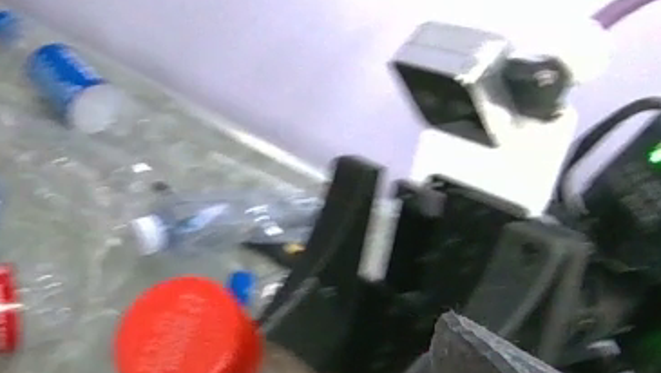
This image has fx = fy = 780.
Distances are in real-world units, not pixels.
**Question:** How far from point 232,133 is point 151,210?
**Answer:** The segment joining point 151,210 and point 232,133 has a length of 15.9cm.

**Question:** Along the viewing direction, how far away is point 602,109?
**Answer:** The camera sees point 602,109 at a depth of 71.4cm.

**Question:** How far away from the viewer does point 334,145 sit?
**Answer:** The distance from the camera to point 334,145 is 83.7cm.

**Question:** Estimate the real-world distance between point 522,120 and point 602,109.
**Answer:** distance from point 522,120 to point 602,109 is roughly 44.7cm

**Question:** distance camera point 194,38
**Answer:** The range from the camera to point 194,38 is 82.4cm.

